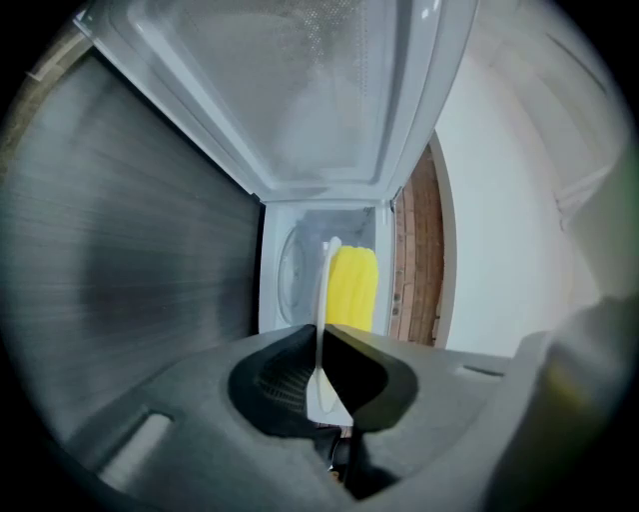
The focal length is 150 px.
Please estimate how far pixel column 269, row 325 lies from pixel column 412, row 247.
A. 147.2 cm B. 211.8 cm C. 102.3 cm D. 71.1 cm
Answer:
D
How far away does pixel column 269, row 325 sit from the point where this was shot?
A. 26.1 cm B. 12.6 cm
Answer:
A
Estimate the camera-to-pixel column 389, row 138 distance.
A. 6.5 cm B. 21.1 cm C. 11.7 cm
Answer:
C
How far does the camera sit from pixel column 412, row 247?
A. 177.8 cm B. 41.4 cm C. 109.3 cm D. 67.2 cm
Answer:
D
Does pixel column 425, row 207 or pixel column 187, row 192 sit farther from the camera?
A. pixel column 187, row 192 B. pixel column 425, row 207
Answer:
B
